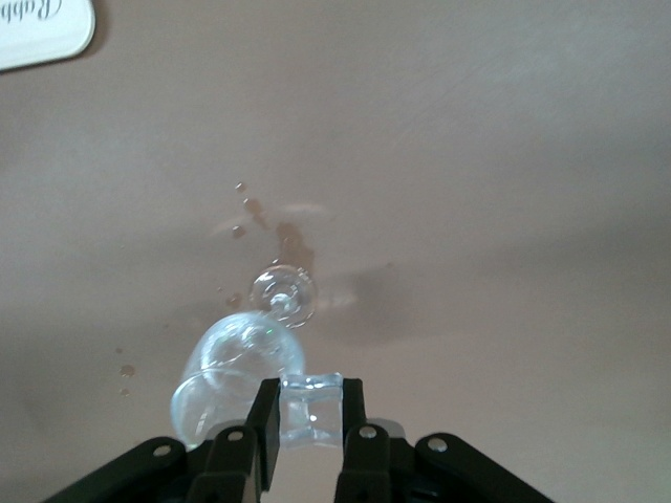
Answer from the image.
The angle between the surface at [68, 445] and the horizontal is 0°.
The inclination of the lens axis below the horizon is 75°.
